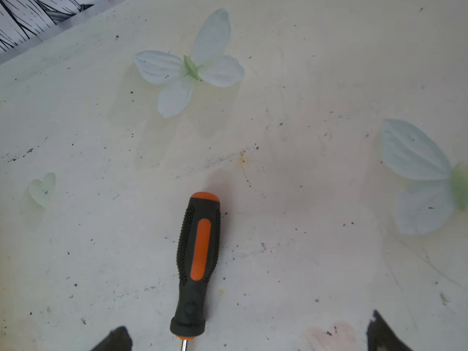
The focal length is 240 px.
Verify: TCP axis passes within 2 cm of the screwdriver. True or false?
False.
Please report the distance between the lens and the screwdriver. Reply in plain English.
Seen from the camera, the screwdriver lies at a depth of 17.1 cm.
